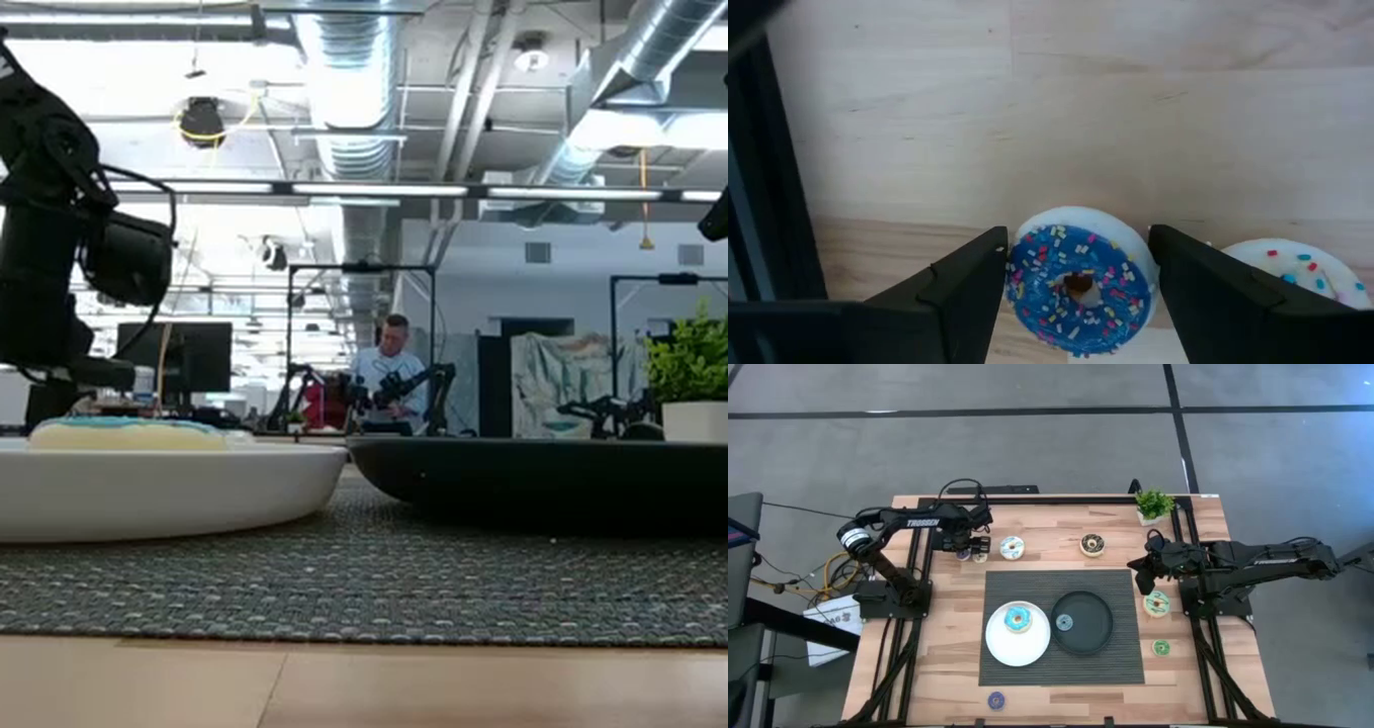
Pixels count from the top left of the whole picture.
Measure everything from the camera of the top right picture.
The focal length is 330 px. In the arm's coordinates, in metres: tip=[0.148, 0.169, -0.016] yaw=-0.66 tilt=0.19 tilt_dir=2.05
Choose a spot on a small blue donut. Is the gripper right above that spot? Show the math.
Small blue donut: pixel (1079, 287)
Spot straight below the gripper: (1083, 243)
Error right in the image: about 0.001 m
Error up in the image: about -0.011 m
Image right, in the arm's axes = (cos(yaw), sin(yaw)) = (cos(-0.66), sin(-0.66)) = (0.790, -0.613)
Image up, in the arm's axes = (-sin(yaw), cos(yaw)) = (0.613, 0.790)
Move = error right * image right + error up * image up = 0.001 * (0.790, -0.613) + (-0.011) * (0.613, 0.790) = (-0.006, -0.009) m
Goal = tip + move = (0.148, 0.169) + (-0.006, -0.009) = (0.142, 0.160) m
Distance to move = sqrt((-0.006)^2 + (-0.009)^2) = 0.011 m
Lined up (within 0.02 m)? 0.011 < 0.02, so yes
